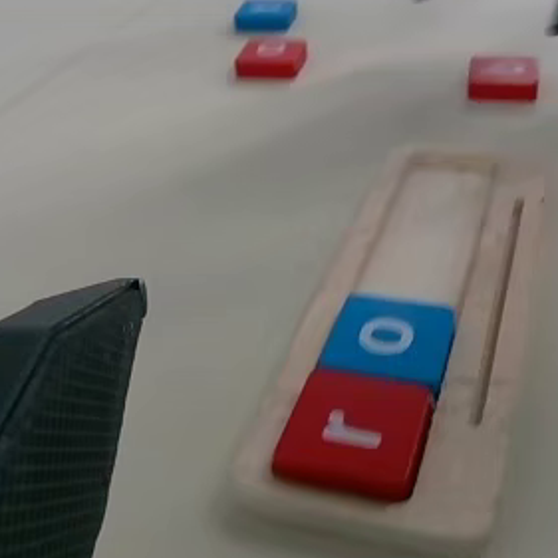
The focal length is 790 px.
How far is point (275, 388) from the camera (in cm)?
19.0
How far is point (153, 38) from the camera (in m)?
0.433
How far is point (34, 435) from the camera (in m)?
0.067
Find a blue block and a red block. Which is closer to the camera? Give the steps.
Blue block: pixel (390, 338), depth: about 19.6 cm
Red block: pixel (356, 431), depth: about 17.1 cm
Compare the depths: 17.1 < 19.6
Closer: red block
